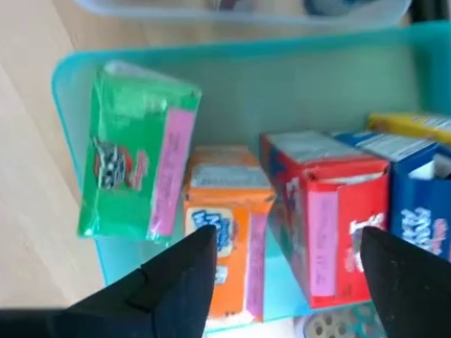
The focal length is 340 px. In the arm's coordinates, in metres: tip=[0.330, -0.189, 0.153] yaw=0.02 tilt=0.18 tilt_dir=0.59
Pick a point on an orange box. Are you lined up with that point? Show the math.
Orange box: pixel (231, 196)
Going straight down, the gripper lands at: (269, 200)
Gap right in the image ≈ -0.017 m
Gap up in the image ≈ 0.003 m
Image right, in the arm's axes = (cos(yaw), sin(yaw)) = (cos(0.02), sin(0.02)) = (1.000, 0.020)
Image up, in the arm's axes = (-sin(yaw), cos(yaw)) = (-0.020, 1.000)
Move = gap right · image right + gap up · image up = -0.017 · (1.000, 0.020) + 0.003 · (-0.020, 1.000) = (-0.017, 0.003) m
Target = tip + move = (0.330, -0.189) + (-0.017, 0.003) = (0.313, -0.186) m
Length of the move = √((-0.017)² + 0.003²) = 0.017 m
Lined up (within 0.02 m)? 0.017 < 0.02, so yes
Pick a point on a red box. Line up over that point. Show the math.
Red box: pixel (328, 176)
Going straight down, the gripper lands at: (269, 200)
Gap right in the image ≈ 0.027 m
Gap up in the image ≈ 0.009 m
Image right, in the arm's axes = (cos(yaw), sin(yaw)) = (cos(0.02), sin(0.02)) = (1.000, 0.020)
Image up, in the arm's axes = (-sin(yaw), cos(yaw)) = (-0.020, 1.000)
Move = gap right · image right + gap up · image up = 0.027 · (1.000, 0.020) + 0.009 · (-0.020, 1.000) = (0.027, 0.010) m
Target = tip + move = (0.330, -0.189) + (0.027, 0.010) = (0.357, -0.179) m
Length of the move = √(0.027² + 0.010²) = 0.029 m
Lined up before moving (within 0.02 m)? 0.029 ≥ 0.02, so no
